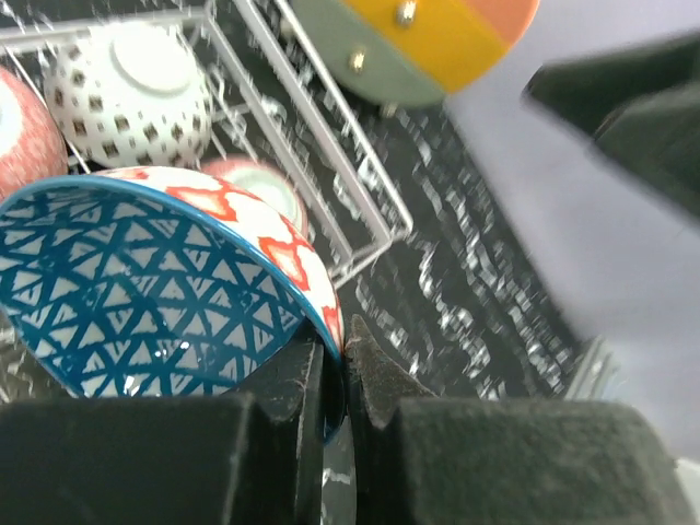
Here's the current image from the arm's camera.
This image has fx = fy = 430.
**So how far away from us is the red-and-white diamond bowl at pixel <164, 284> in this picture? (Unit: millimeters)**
The camera is 167 millimeters from the red-and-white diamond bowl at pixel <164, 284>.

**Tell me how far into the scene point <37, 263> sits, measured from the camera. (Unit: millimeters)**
Close to 145 millimeters.

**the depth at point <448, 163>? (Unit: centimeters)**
Roughly 63.3 centimeters.

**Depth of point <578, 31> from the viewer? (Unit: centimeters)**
I'd estimate 56.7 centimeters.

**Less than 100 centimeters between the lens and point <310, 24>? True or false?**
True.

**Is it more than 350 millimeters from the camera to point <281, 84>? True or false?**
True.

